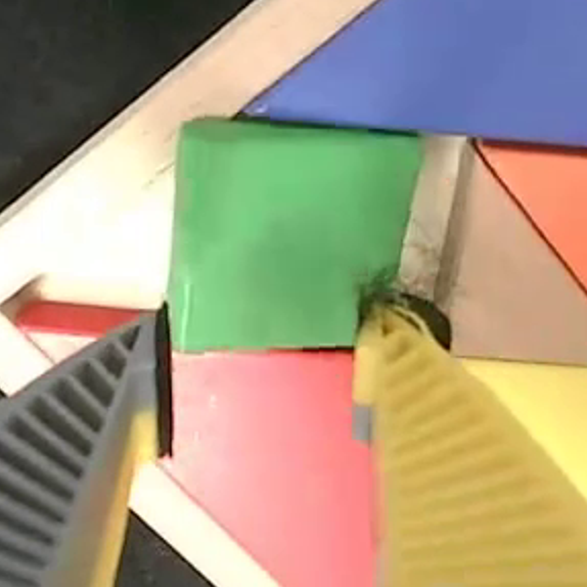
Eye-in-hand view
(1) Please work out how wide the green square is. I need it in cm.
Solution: 3.3 centimetres.
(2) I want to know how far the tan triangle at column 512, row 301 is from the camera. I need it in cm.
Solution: 14.3 centimetres.
